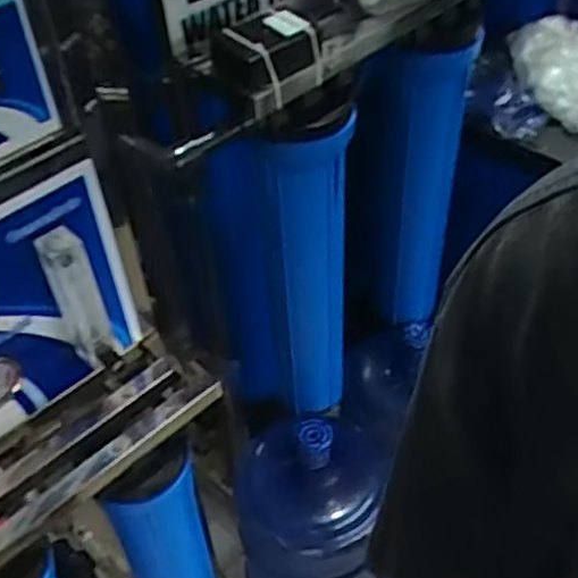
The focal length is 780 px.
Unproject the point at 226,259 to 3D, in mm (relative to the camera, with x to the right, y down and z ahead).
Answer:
(-95, -45, 1197)

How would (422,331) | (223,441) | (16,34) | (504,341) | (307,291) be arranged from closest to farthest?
(504,341) < (16,34) < (307,291) < (422,331) < (223,441)

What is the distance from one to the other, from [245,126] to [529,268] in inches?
23.04

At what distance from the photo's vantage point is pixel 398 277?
4.017 feet

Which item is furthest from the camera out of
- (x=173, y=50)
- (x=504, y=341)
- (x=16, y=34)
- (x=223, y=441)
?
(x=223, y=441)

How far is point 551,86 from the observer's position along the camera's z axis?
3.554 ft

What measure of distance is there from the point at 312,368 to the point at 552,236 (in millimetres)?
929

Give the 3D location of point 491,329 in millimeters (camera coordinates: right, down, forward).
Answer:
(66, 13, 253)

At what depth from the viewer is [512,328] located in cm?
24.5

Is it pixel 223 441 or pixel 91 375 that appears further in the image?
pixel 223 441

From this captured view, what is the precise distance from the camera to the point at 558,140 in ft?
3.55

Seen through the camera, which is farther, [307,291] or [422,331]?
[422,331]

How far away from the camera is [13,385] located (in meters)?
0.83

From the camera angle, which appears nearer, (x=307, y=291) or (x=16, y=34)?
(x=16, y=34)

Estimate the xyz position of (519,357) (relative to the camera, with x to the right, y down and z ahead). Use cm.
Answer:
(7.2, 2.1, 24.2)

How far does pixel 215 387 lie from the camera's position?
2.972 ft

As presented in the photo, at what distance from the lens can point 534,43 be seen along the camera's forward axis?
1111 millimetres

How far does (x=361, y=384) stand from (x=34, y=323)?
0.75m

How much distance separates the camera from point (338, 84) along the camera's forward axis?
82.7 cm

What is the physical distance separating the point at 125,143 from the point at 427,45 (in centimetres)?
37.8

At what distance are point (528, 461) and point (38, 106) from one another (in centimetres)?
58.6

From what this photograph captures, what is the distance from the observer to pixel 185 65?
0.79 m

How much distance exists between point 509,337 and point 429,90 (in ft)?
2.59
